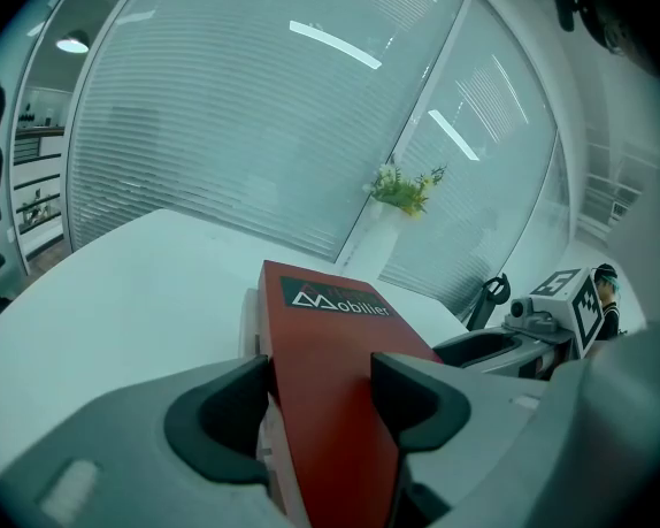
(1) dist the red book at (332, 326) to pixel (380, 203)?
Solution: About 38.3 centimetres.
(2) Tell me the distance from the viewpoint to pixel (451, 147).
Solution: About 49.7 centimetres.
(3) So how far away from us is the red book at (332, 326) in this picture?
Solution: About 11.6 centimetres.
